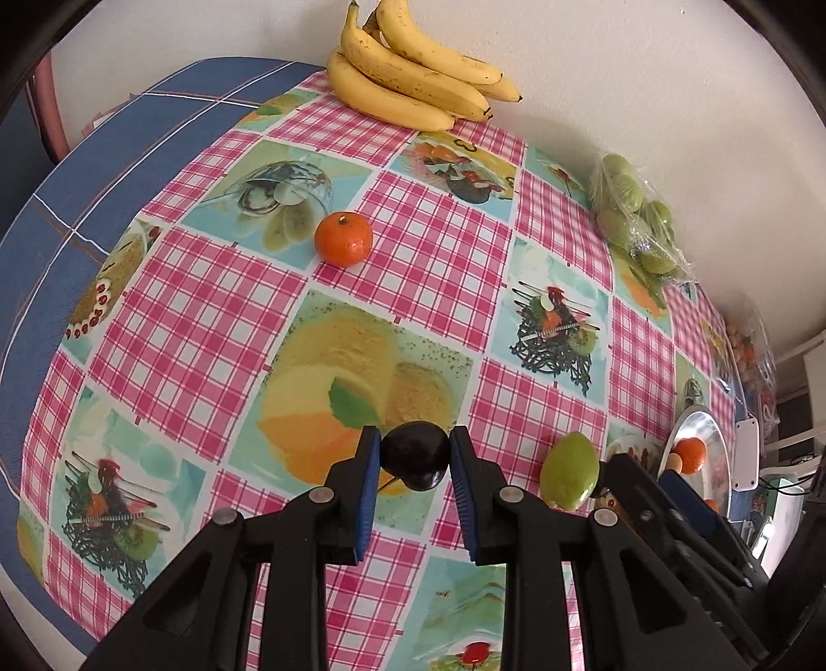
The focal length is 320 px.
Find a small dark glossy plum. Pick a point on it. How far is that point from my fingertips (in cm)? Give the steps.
Where the fingertips would meet: at (411, 437), depth ≈ 13.1 cm
Small dark glossy plum: at (413, 454), depth ≈ 11.2 cm
Forward = object depth − fingertip depth = 11.2 − 13.1 = -1.9 cm
Right of the fingertips ≈ 0.1 cm
Down from the fingertips ≈ 0.2 cm
Distance = √(forward² + right² + down²) = √((-1.9)² + 0.1² + 0.2²) = 1.9 cm
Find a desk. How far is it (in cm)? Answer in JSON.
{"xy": [413, 248], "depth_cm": 21.9}
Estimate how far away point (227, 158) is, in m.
0.203
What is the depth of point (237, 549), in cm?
5.4
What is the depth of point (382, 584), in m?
0.142
